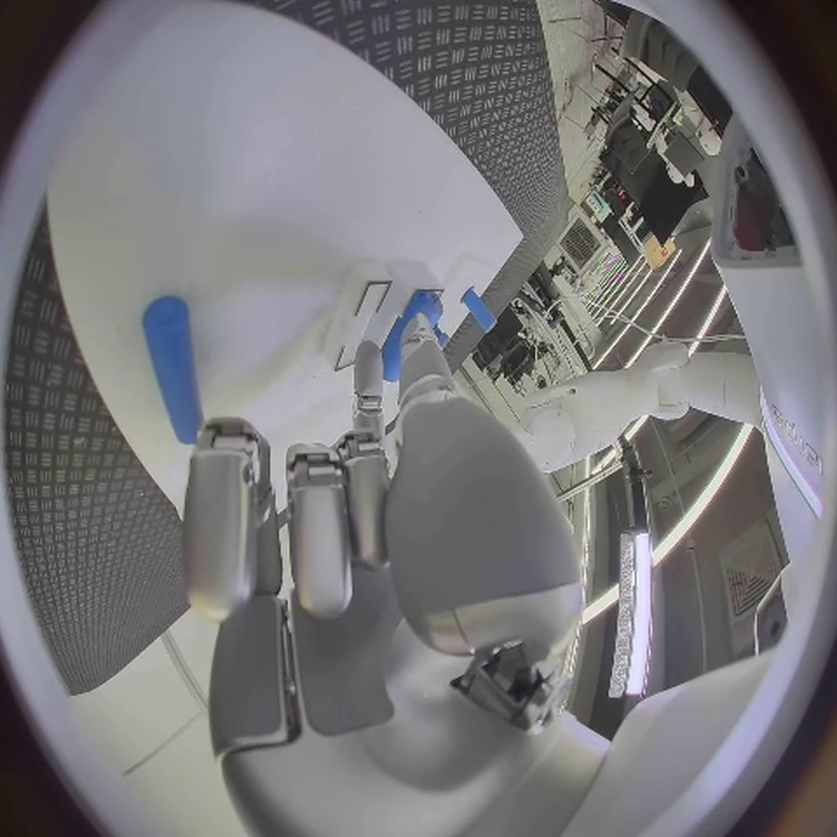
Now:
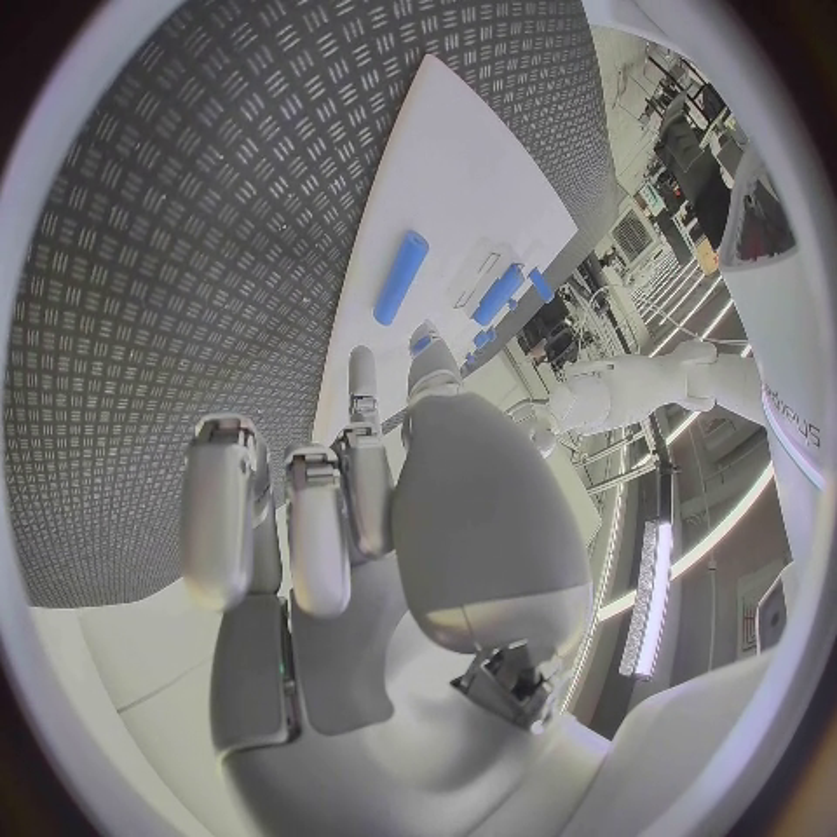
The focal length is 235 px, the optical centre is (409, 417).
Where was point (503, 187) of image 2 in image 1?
[366, 169]
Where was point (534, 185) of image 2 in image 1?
[440, 165]
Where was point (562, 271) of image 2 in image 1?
[512, 286]
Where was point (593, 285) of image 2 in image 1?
[544, 296]
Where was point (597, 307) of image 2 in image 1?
[550, 319]
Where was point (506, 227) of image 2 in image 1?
[401, 239]
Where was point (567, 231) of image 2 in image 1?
[510, 238]
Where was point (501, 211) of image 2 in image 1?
[379, 214]
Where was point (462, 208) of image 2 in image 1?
[277, 225]
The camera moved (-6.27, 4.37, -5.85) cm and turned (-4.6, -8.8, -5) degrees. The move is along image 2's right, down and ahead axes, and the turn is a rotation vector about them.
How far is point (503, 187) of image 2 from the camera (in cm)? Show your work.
In image 1: (366, 169)
Lens distortion: too large to triangulate
Depth: about 12.3 cm
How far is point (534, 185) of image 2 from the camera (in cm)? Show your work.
In image 1: (440, 165)
Lens distortion: too large to triangulate
Depth: about 13.8 cm
